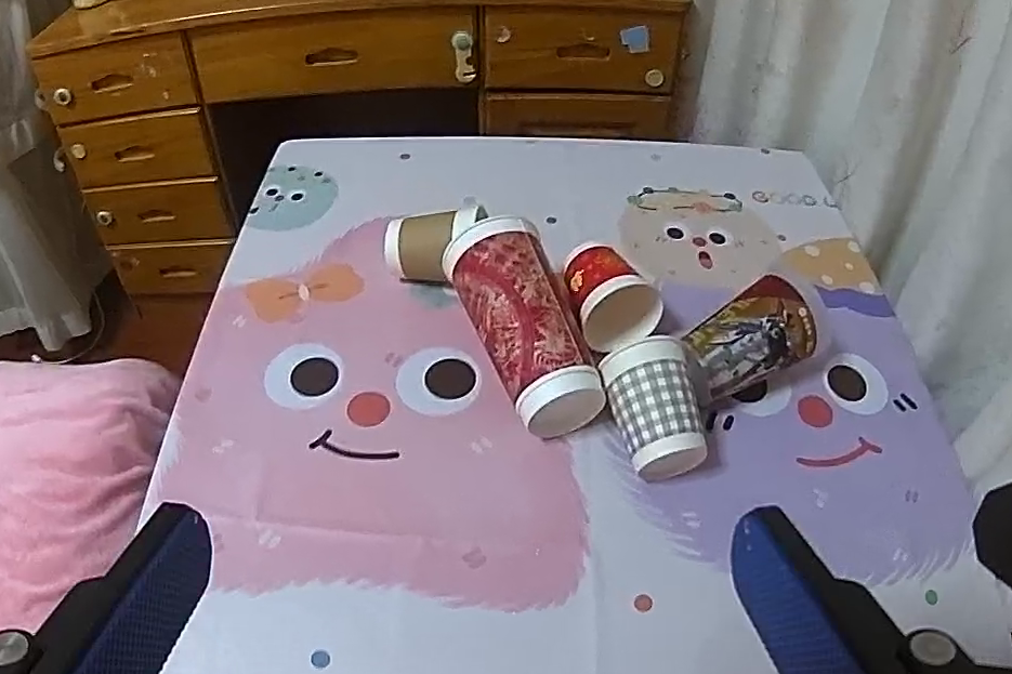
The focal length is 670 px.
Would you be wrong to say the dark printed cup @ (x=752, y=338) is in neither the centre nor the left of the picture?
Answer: no
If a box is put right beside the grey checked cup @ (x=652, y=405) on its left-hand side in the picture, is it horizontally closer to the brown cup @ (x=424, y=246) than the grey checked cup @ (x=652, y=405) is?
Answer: yes
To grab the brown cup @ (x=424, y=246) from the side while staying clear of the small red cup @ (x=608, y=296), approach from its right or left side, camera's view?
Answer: left
